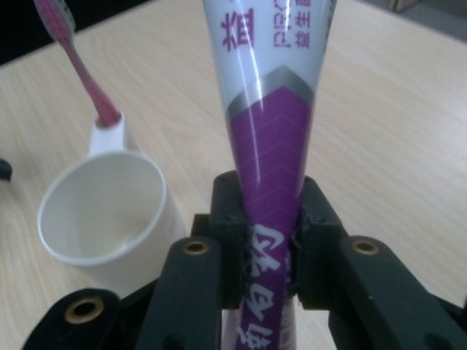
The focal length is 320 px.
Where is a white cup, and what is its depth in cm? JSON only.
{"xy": [108, 219], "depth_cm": 23.8}
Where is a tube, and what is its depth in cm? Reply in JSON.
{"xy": [269, 34], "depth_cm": 6.9}
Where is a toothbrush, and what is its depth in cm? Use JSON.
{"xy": [105, 108], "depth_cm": 21.1}
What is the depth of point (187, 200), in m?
0.294
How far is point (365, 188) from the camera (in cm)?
28.3
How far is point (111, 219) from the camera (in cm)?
24.0
